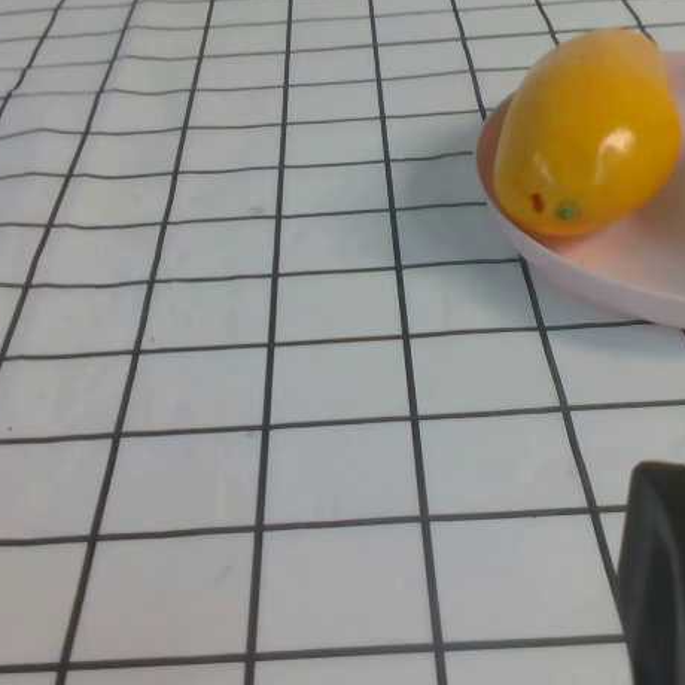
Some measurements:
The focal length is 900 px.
object width the fruit:
62 millimetres
the fruit distance to camera:
306 millimetres
